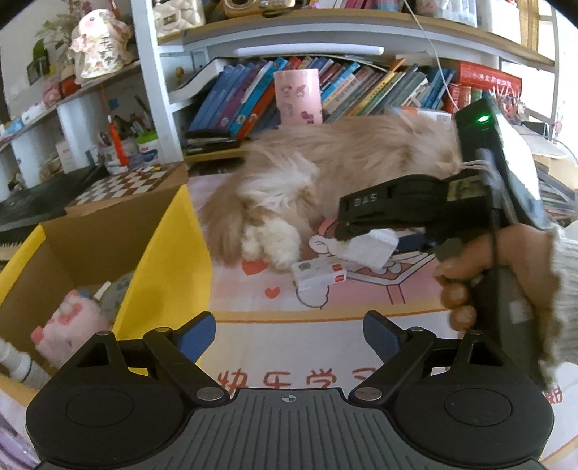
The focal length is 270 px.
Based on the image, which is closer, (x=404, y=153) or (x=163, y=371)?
(x=163, y=371)

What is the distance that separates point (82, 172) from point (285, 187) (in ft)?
2.069

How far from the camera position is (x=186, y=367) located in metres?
0.068

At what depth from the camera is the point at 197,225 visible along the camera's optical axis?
26.6 centimetres

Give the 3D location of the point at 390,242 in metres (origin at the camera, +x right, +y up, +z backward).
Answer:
(0.084, 0.006, -0.217)

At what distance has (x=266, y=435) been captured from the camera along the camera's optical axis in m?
0.046

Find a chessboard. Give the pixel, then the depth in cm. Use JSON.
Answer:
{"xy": [126, 183], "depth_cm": 47.6}

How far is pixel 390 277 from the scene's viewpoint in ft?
0.928

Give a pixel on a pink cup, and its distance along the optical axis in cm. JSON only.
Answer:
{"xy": [298, 98], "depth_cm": 44.9}

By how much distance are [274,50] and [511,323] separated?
1.854 ft

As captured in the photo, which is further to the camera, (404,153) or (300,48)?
(300,48)

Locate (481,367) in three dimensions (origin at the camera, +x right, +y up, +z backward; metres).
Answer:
(0.057, -0.035, -0.060)

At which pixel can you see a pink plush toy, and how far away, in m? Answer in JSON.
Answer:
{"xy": [69, 325], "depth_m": 0.156}

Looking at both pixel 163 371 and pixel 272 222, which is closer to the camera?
pixel 163 371

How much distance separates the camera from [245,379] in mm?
208

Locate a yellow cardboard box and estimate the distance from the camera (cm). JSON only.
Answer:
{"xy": [170, 260], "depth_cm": 19.5}

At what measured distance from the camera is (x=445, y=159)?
0.932ft

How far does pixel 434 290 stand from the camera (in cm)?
26.0

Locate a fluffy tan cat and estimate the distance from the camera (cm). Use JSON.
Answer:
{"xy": [336, 174], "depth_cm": 33.9}

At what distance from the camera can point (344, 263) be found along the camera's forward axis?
11.89 inches

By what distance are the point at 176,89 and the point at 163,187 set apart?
0.782ft

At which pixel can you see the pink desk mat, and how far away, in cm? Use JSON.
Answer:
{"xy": [325, 336], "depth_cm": 23.5}

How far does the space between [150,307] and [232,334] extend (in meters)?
0.107
